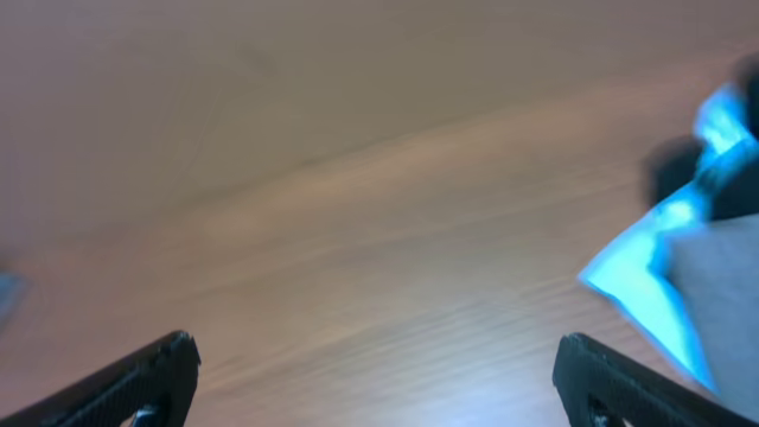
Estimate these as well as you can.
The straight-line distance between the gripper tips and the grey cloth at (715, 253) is 14 in.
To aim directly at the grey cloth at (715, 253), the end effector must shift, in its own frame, down.
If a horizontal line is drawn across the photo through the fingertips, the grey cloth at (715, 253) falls above it.
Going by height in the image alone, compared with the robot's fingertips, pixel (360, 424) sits lower.
